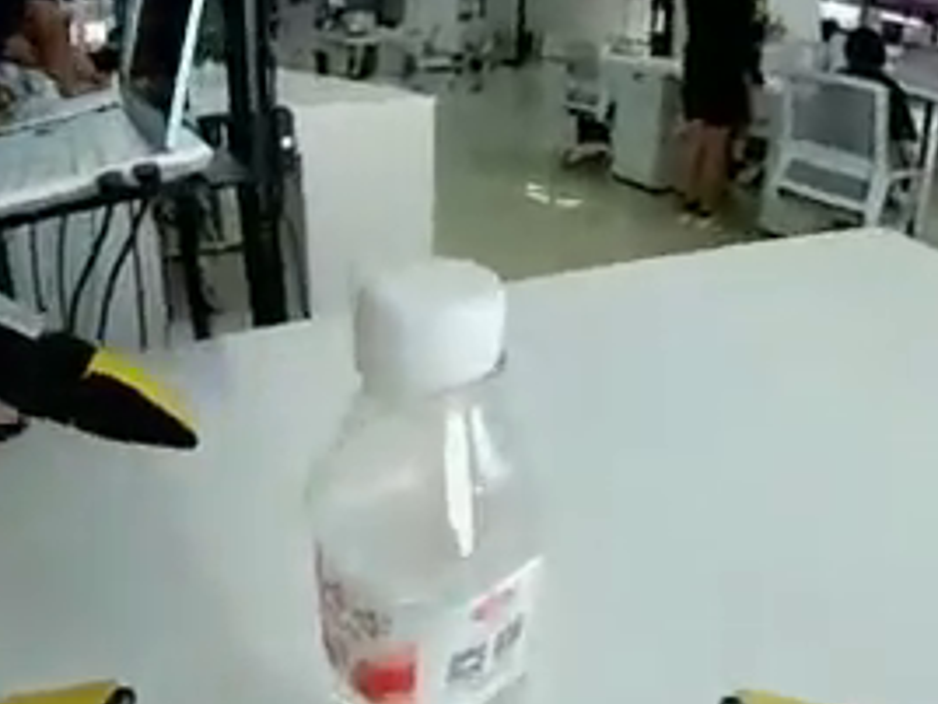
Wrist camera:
Operator: I'm wondering whether the cap at column 432, row 316 is less wide than 1.6 centimeters. True or false?
Robot: false
Operator: Find the depth of the cap at column 432, row 316. Measure in centimetres.
Robot: 14.5
